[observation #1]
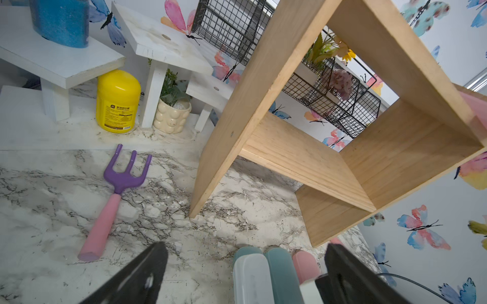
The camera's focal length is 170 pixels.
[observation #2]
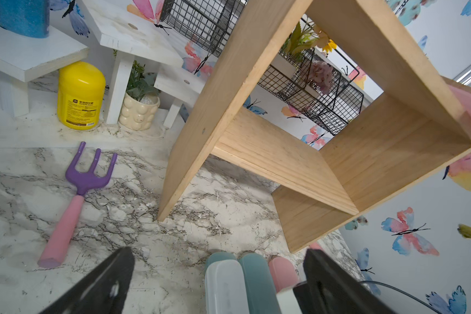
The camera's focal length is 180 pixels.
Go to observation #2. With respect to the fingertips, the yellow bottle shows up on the left side of the frame.
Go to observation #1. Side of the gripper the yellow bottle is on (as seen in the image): left
